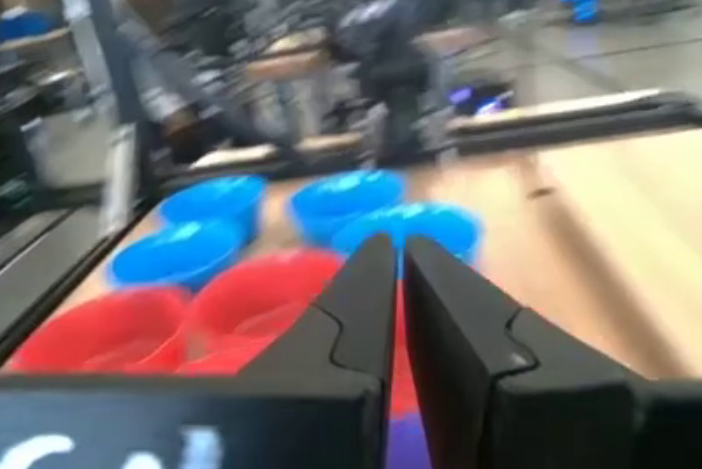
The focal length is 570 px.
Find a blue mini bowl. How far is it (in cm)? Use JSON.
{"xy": [444, 223], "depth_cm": 48.8}
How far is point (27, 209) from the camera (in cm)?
78.6
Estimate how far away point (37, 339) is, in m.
0.397
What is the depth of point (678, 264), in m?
0.364
